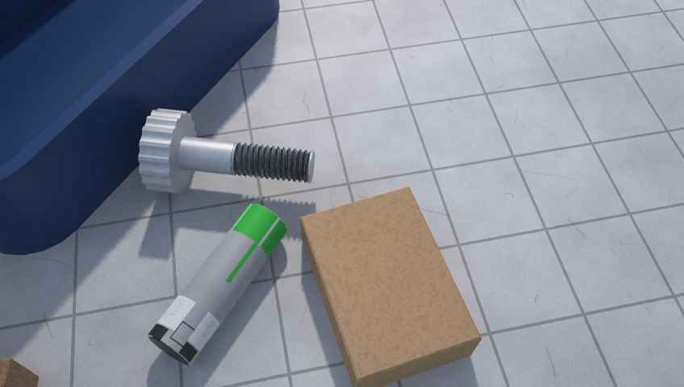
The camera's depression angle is 58 deg.
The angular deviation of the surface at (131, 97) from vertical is 0 deg.
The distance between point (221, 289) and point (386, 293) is 66 mm.
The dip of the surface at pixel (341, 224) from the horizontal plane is 0 deg.
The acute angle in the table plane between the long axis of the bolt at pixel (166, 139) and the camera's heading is 85 deg.
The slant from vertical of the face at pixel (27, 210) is 0 deg.
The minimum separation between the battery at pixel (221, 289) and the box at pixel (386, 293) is 6 mm.
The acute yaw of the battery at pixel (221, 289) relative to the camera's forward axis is 28 deg.
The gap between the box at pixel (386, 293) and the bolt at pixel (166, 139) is 18 mm.
